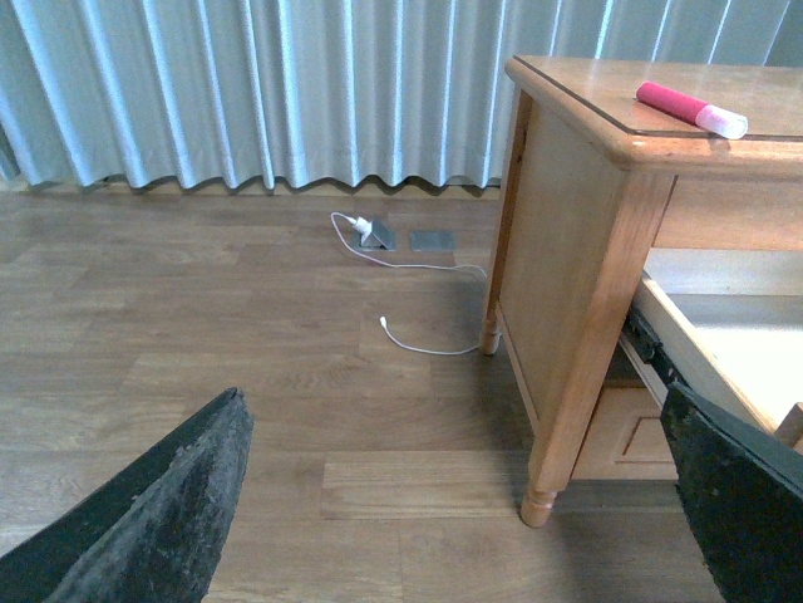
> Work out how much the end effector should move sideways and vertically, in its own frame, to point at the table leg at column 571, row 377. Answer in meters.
It's 0.157 meters right and 0.236 meters down.
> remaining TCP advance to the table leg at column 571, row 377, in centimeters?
31.1 centimeters from the fingertips.
